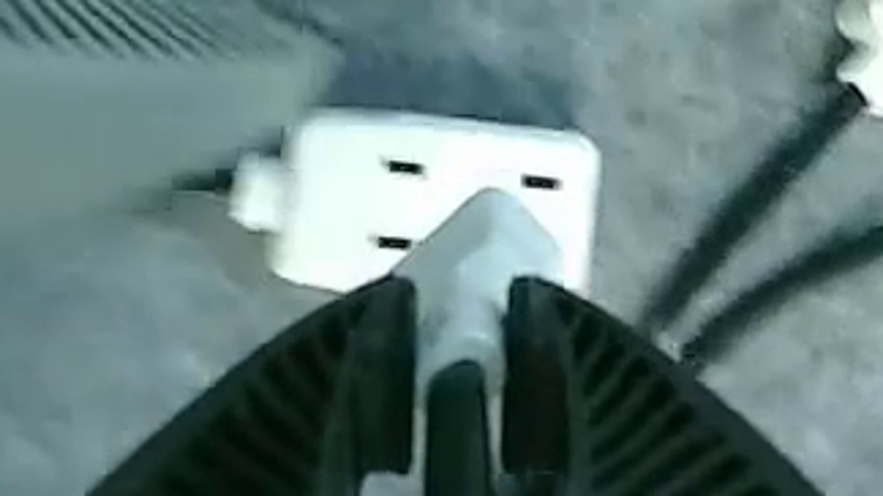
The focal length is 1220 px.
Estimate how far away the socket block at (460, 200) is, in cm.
20.1
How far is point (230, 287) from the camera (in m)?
0.208
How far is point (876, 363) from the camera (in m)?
0.229
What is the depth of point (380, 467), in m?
0.117
